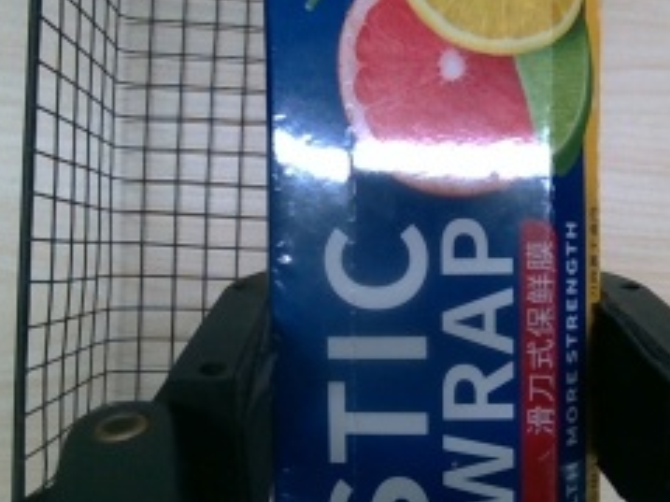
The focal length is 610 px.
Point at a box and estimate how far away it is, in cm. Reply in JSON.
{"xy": [433, 46], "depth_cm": 7.3}
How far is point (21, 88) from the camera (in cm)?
24.4
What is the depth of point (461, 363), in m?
0.072
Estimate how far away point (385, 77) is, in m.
0.073
